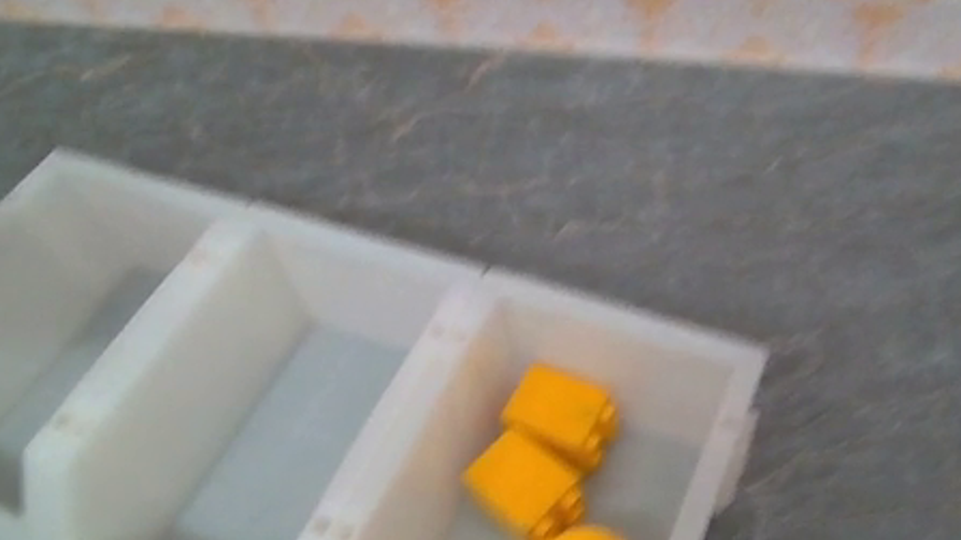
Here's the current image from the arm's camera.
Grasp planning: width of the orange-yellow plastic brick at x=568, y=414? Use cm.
5 cm
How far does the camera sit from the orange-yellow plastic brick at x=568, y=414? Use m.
0.36 m
